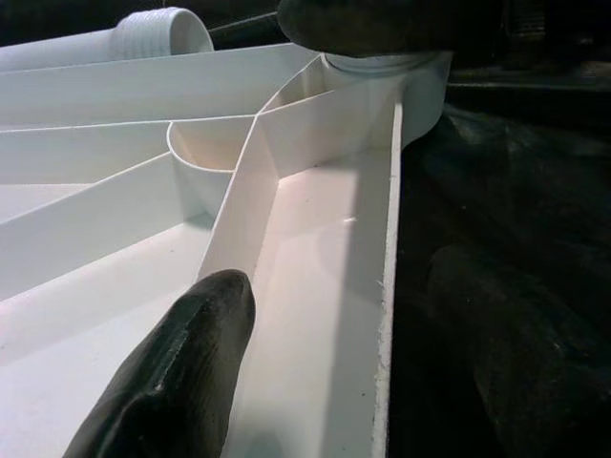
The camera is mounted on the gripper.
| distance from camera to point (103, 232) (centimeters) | 16 |
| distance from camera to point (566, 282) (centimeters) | 12 |
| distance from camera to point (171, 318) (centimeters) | 7 |
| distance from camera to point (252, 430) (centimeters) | 10 |
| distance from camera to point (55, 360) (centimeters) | 13 |
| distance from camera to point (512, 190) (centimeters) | 15 |
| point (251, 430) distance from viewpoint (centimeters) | 10 |
